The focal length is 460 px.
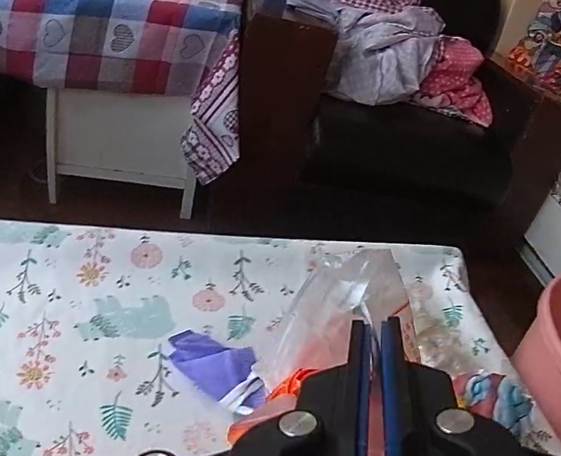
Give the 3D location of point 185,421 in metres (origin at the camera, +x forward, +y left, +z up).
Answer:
(0.253, 0.060, -0.112)

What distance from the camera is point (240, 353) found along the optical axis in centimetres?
26.5

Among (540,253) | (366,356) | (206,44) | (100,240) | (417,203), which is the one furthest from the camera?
(540,253)

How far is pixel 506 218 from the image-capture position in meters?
1.21

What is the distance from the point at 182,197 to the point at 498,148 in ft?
2.80

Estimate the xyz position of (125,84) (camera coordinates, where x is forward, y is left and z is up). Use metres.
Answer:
(0.909, 0.336, 0.294)

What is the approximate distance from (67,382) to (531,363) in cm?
35.3

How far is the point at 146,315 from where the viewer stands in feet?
1.01

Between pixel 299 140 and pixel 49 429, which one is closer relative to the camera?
pixel 49 429

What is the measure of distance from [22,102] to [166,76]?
885 mm

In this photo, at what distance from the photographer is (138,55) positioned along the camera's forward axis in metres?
0.87

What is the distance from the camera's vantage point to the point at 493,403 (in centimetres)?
25.0

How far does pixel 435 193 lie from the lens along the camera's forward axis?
3.571 ft

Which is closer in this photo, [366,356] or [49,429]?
[366,356]

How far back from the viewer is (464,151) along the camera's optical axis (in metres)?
1.09

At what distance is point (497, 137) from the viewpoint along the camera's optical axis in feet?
3.81

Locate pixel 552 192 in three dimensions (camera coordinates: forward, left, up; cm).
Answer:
(117.6, -78.3, 10.3)

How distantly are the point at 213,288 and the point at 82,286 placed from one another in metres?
0.10

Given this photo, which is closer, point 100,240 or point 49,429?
point 49,429

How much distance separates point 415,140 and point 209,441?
0.94 metres

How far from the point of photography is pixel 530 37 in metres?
1.39

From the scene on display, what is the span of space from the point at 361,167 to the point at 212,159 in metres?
0.33

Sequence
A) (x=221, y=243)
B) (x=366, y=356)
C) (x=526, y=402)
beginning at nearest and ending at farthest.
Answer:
(x=366, y=356) → (x=526, y=402) → (x=221, y=243)
